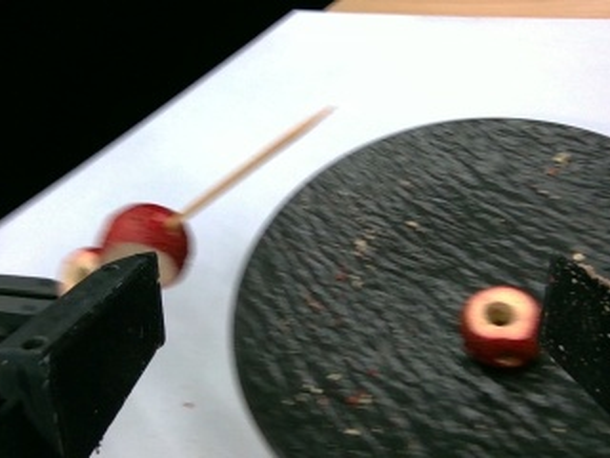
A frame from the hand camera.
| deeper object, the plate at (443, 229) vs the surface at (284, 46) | the surface at (284, 46) |
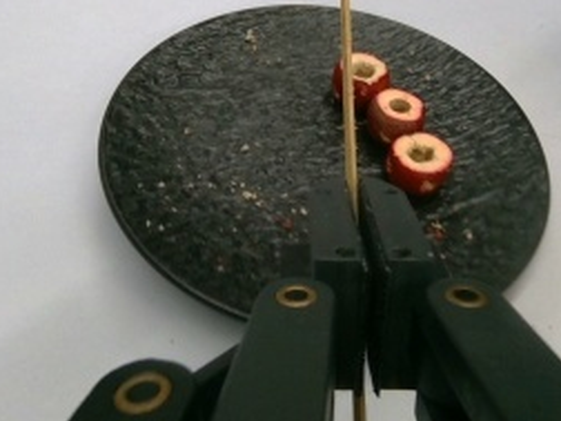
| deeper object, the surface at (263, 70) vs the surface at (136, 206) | the surface at (263, 70) |
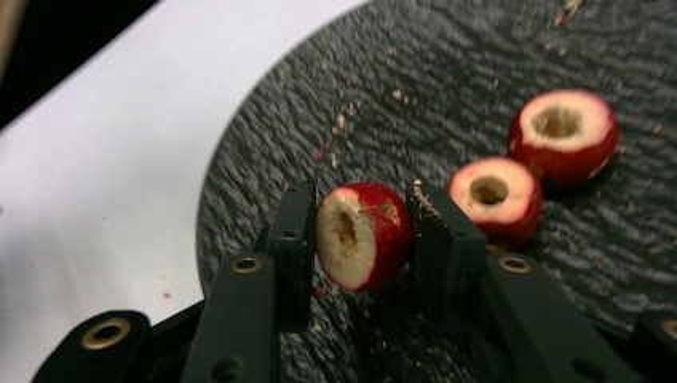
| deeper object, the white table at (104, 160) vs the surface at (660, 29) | the white table at (104, 160) |
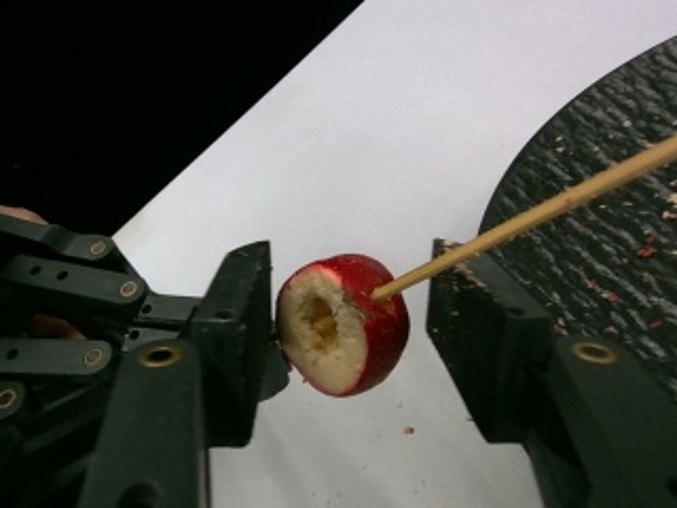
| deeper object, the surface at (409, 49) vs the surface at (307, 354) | the surface at (409, 49) |
